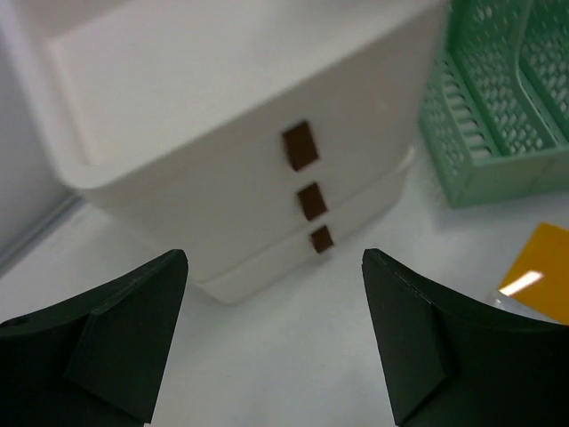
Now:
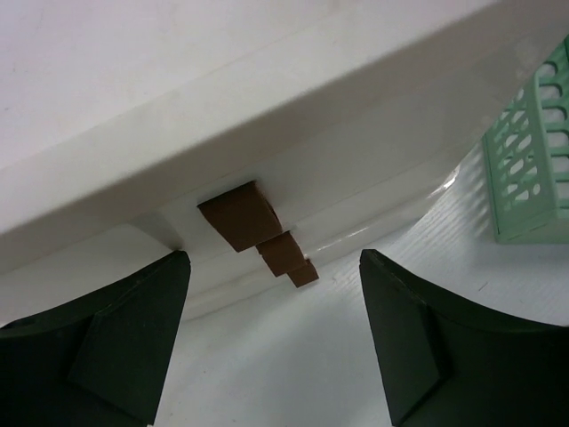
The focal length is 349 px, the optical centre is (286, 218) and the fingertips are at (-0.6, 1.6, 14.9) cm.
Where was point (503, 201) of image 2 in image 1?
[448, 175]
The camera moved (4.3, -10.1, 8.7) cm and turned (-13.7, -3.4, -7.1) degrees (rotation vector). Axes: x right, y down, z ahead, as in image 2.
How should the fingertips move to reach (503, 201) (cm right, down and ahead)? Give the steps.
In image 1: (448, 175)
Lens distortion: small
With the camera's turn undone = (448, 175) rotated by (13.7, 3.4, 7.1) degrees = (494, 108)
Disparity in y = 108 - 201 = -93 px
Pixels from centre = 108 - 218 = -110 px
Depth = (focal length * move down - pixels from centre * move ahead) / disparity = (349 * (-10.1) - (-110) * 8.7) / (-93) = (-3524.9 - (-957)) / (-93) = -2567.9 / (-93) = 27.6 cm
Right of the camera ~ 17.4 cm
Down from the camera ~ -1.3 cm
Offset = (right, down, depth) - fingertips = (17.4, -1.3, 27.6) - (-0.6, 1.6, 14.9) = (18.0, -2.9, 12.7) cm
Is that point where the fingertips would close? no
